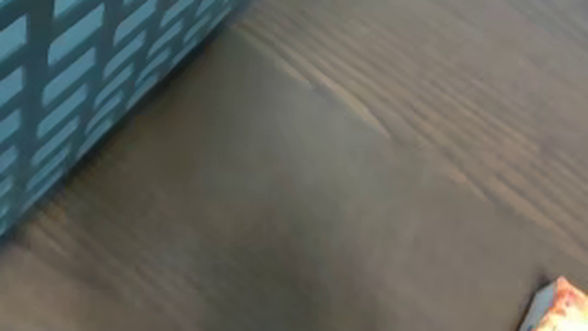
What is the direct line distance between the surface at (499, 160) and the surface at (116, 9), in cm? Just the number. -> 30.7
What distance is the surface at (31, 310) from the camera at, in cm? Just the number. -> 33.0
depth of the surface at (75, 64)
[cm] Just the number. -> 23.1
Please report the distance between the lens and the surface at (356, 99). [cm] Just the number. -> 45.4
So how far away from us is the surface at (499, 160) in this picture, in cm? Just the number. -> 46.3
